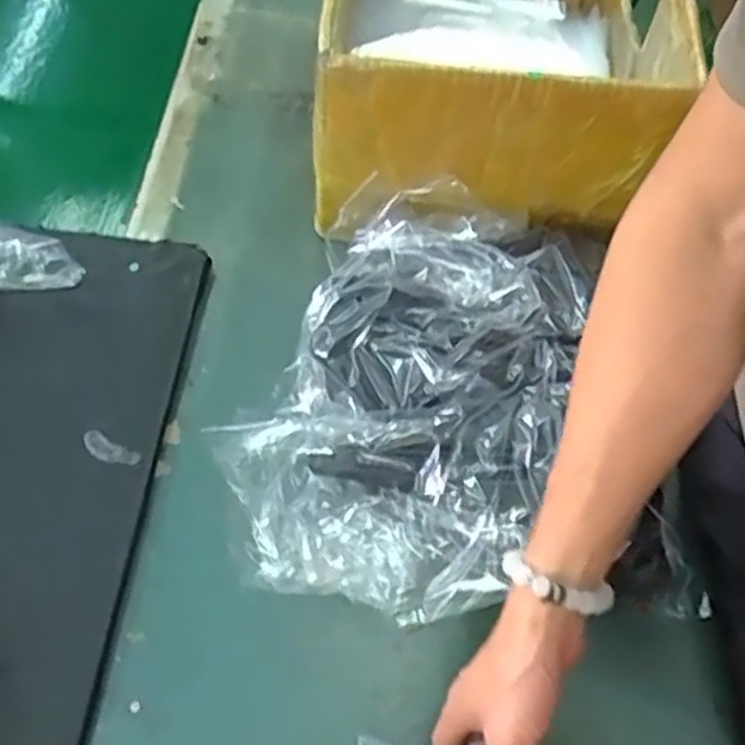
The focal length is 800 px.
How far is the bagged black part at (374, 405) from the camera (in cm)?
64.2
